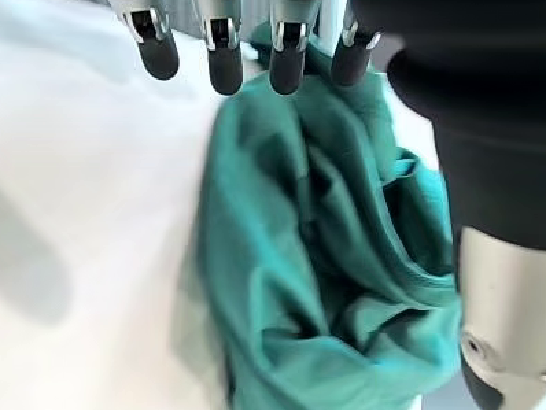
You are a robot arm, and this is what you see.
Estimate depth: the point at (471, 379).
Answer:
0.095m
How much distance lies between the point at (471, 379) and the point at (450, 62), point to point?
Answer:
0.071m
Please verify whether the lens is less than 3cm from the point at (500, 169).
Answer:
No
